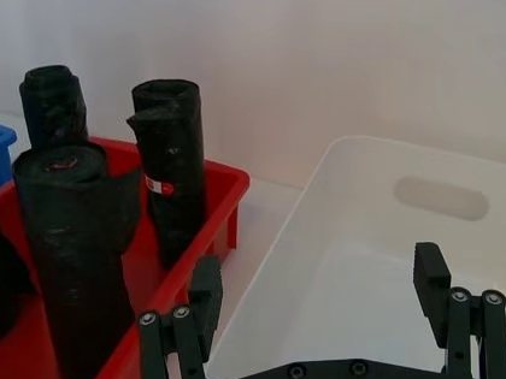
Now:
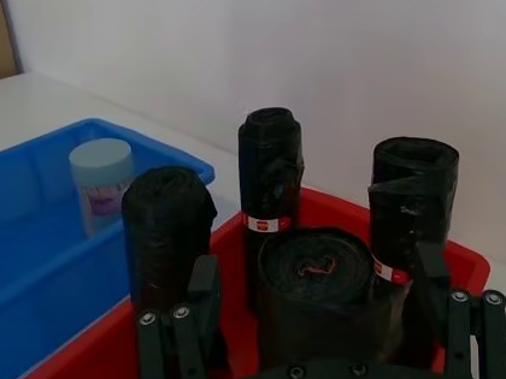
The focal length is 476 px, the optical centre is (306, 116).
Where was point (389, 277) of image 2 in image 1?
[160, 190]
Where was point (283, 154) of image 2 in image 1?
[63, 102]
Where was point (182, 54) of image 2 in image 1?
out of view
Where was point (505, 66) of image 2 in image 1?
[260, 25]
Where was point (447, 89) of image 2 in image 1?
[221, 47]
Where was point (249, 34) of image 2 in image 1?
[47, 7]
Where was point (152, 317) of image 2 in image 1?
on the gripper
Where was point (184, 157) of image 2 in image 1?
out of view
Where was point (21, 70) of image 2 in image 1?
out of view
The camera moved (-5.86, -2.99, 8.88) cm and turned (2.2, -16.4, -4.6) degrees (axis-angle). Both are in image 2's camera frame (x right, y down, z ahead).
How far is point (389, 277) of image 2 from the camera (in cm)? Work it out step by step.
Same point in image 1: (160, 190)
Lens distortion: small
Corrected for the turn = (160, 190) rotated by (-2.2, 16.4, 4.6) degrees = (294, 199)
Disparity in x = 294 - 389 = -95 px
Pixels from centre = 294 - 306 = -12 px
Depth = (focal length · move right - pixels from centre · move ahead) / disparity = (476 · (-5.86) - (-12) · 8.88) / (-95) = (-2789.36 - (-106.56)) / (-95) = -2682.8 / (-95) = 28.2 cm
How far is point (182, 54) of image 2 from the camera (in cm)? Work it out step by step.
Same point in image 1: out of view, so can't triangulate
Estimated depth ≈ 55.7 cm
